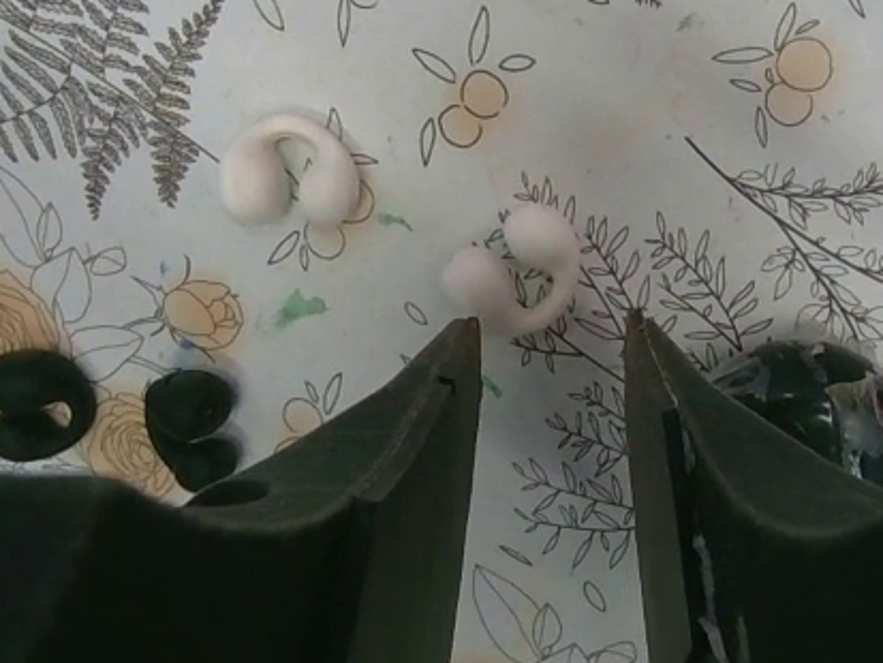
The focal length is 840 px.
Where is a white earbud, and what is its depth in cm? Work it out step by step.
Pixel: (255, 189)
Edge pixels: (221, 166), (357, 173)
Size in the image = √((357 - 221)² + (173 - 166)²) = 136 px
True size ≈ 2.7 cm
Depth = focal length · true size / size in the image = 840 · 2.7 / 136 = 16.7 cm
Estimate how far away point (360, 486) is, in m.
0.077
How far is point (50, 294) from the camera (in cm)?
19.1
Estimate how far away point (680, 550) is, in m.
0.082
